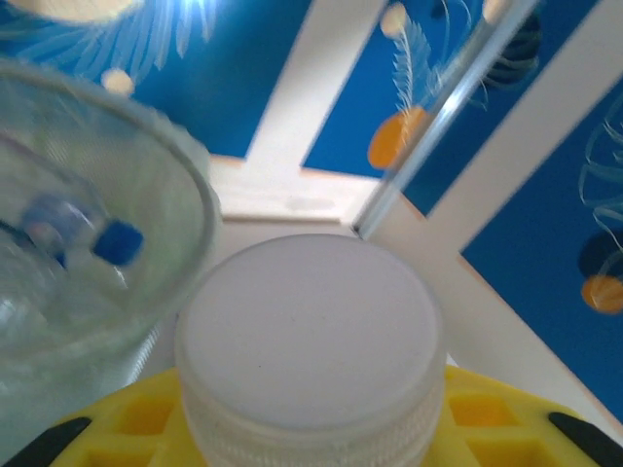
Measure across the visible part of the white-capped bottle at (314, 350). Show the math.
Physical span ≈ 4.2 cm
Edges: (175, 350), (445, 350)
Apparent span = 445 − 175 = 270 px
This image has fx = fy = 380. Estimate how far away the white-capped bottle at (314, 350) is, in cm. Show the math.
Distance from the camera = focal length × physical span / apparent span = 380 × 4.2 / 270 = 5.9 cm
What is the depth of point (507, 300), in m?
0.741
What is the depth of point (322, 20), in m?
0.577
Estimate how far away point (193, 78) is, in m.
0.543
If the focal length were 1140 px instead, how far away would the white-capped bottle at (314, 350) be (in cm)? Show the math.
Distance from the camera = focal length × physical span / apparent span = 1140 × 4.2 / 270 = 17.7 cm
